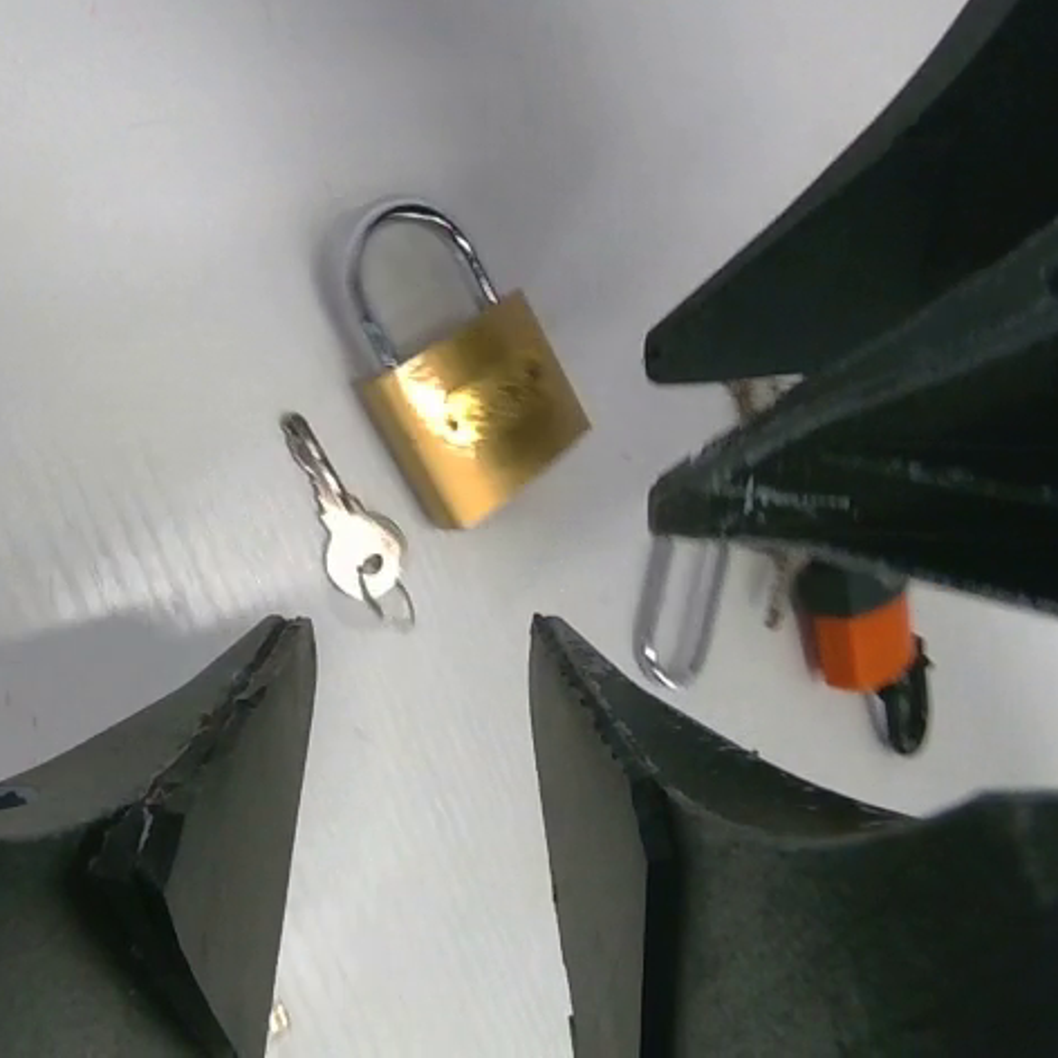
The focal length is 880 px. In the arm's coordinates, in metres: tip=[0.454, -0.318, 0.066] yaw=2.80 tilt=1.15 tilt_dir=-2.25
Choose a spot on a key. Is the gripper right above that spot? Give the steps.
Key: pixel (364, 541)
Going straight down, the gripper lands at: (295, 641)
Offset right in the picture ≈ 0.016 m
Offset up in the picture ≈ 0.023 m
Picture right, in the arm's axes = (cos(yaw), sin(yaw)) = (cos(2.80), sin(2.80)) = (-0.942, 0.335)
Picture up, in the arm's axes = (-sin(yaw), cos(yaw)) = (-0.335, -0.942)
Move = offset right · picture right + offset up · picture up = 0.016 · (-0.942, 0.335) + 0.023 · (-0.335, -0.942) = (-0.023, -0.016) m
Goal = tip + move = (0.454, -0.318) + (-0.023, -0.016) = (0.431, -0.334) m
Length of the move = √((-0.023)² + (-0.016)²) = 0.028 m
Lined up (within 0.02 m)? 0.028 ≥ 0.02, so no
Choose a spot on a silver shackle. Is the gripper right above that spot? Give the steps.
Silver shackle: pixel (388, 211)
Going straight down, the gripper lands at: (295, 641)
Offset right in the picture ≈ 0.015 m
Offset up in the picture ≈ 0.098 m
Picture right, in the arm's axes = (cos(yaw), sin(yaw)) = (cos(2.80), sin(2.80)) = (-0.942, 0.335)
Picture up, in the arm's axes = (-sin(yaw), cos(yaw)) = (-0.335, -0.942)
Move = offset right · picture right + offset up · picture up = 0.015 · (-0.942, 0.335) + 0.098 · (-0.335, -0.942) = (-0.047, -0.087) m
Goal = tip + move = (0.454, -0.318) + (-0.047, -0.087) = (0.407, -0.405) m
Length of the move = √((-0.047)² + (-0.087)²) = 0.099 m
Lined up (within 0.02 m)? 0.099 ≥ 0.02, so no
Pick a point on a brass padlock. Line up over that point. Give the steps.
Brass padlock: pixel (474, 413)
Going straight down, the gripper lands at: (295, 641)
Offset right in the picture ≈ 0.034 m
Offset up in the picture ≈ 0.051 m
Picture right, in the arm's axes = (cos(yaw), sin(yaw)) = (cos(2.80), sin(2.80)) = (-0.942, 0.335)
Picture up, in the arm's axes = (-sin(yaw), cos(yaw)) = (-0.335, -0.942)
Move = offset right · picture right + offset up · picture up = 0.034 · (-0.942, 0.335) + 0.051 · (-0.335, -0.942) = (-0.049, -0.037) m
Goal = tip + move = (0.454, -0.318) + (-0.049, -0.037) = (0.405, -0.355) m
Length of the move = √((-0.049)² + (-0.037)²) = 0.061 m
Already lined up (within 0.02 m)? 0.061 ≥ 0.02, so no
